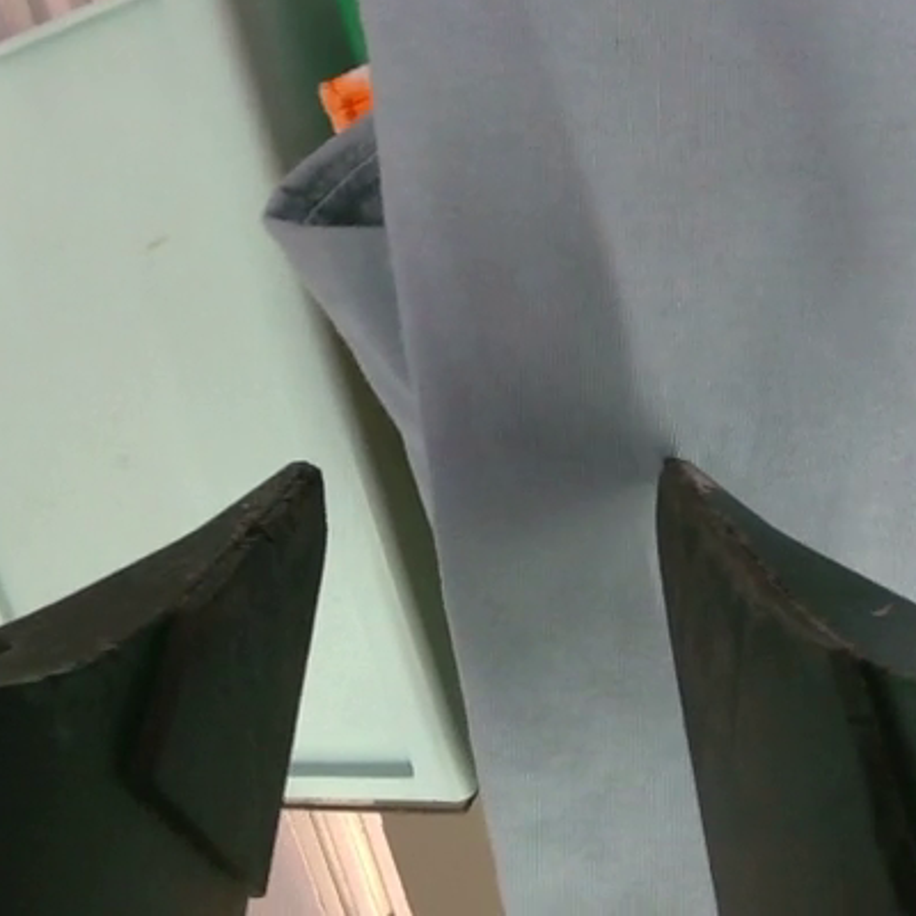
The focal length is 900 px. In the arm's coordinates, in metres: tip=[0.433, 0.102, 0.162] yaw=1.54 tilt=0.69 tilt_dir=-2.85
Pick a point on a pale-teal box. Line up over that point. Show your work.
Pale-teal box: at (83, 275)
Spot straight below the gripper: (486, 482)
Offset right in the picture ≈ -0.132 m
Offset up in the picture ≈ 0.023 m
Picture right, in the arm's axes = (cos(yaw), sin(yaw)) = (cos(1.54), sin(1.54)) = (0.031, 1.000)
Picture up, in the arm's axes = (-sin(yaw), cos(yaw)) = (-1.000, 0.031)
Move = offset right · picture right + offset up · picture up = -0.132 · (0.031, 1.000) + 0.023 · (-1.000, 0.031) = (-0.027, -0.131) m
Target = tip + move = (0.433, 0.102) + (-0.027, -0.131) = (0.406, -0.029) m
Distance to move = √((-0.027)² + (-0.131)²) = 0.134 m
Already lined up (within 0.02 m)? 0.134 ≥ 0.02, so no
